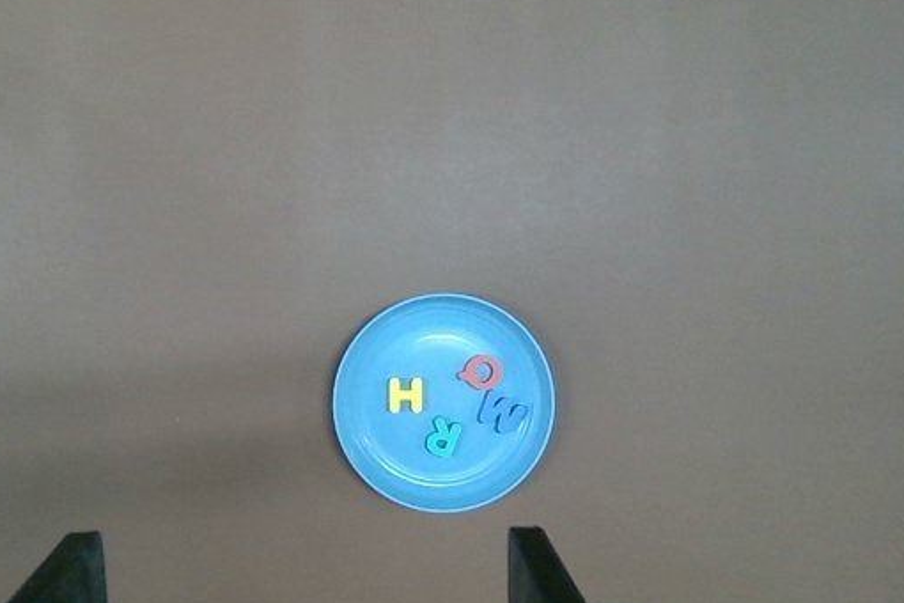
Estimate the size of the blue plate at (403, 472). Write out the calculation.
True size ≈ 19.9 cm
Opposite edges: (332, 402), (555, 402)
Apparent size = 555 - 332 = 223 px
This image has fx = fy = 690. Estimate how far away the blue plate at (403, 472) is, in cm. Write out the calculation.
Distance = focal length × true size / apparent size = 690 × 19.9 / 223 = 61.6 cm
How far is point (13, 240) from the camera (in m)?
0.636
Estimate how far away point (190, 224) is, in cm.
63.2
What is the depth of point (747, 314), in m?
0.625
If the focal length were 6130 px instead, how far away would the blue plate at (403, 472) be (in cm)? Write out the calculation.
Distance = focal length × true size / apparent size = 6130 × 19.9 / 223 = 547.0 cm
